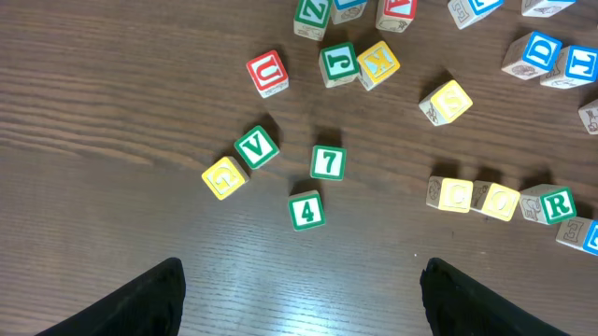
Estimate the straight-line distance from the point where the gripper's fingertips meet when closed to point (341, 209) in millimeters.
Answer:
221

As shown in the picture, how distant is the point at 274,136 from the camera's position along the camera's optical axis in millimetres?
309

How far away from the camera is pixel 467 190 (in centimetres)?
28.3

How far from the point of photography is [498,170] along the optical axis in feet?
1.03

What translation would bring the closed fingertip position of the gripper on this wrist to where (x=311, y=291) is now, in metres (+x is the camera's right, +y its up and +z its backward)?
(0.012, -0.094, -0.219)

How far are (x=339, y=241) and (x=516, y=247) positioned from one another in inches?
7.33

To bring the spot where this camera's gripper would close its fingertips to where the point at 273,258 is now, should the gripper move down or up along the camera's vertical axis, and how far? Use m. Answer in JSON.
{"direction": "down", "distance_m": 0.059}

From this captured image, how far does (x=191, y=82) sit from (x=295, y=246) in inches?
7.81

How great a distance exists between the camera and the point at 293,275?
31.3 cm

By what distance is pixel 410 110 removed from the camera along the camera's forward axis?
1.017 ft

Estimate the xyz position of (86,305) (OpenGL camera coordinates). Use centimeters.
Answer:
(-22.3, -14.3, -31.2)

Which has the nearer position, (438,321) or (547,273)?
(438,321)

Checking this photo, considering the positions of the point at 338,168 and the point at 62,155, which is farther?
the point at 62,155

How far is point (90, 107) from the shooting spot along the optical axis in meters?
0.31

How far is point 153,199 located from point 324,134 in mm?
187

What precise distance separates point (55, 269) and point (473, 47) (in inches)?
19.20

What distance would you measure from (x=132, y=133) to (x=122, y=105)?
3.1 cm

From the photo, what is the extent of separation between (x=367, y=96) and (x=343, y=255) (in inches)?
6.48

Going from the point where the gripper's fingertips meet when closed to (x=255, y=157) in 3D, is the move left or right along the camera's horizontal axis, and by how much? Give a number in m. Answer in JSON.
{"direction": "left", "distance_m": 0.041}

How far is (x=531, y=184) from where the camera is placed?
0.31 m

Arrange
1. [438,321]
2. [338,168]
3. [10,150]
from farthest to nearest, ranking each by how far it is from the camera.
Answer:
[10,150] > [338,168] > [438,321]

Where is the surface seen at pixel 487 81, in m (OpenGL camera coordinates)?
(0.192, 0.090, -0.310)

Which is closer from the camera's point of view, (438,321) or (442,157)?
(438,321)

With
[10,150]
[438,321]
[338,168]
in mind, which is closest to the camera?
[438,321]

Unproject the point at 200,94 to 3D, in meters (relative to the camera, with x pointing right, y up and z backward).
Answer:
(-0.102, 0.075, -0.307)

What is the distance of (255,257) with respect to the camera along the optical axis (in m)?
0.31

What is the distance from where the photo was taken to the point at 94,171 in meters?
0.31
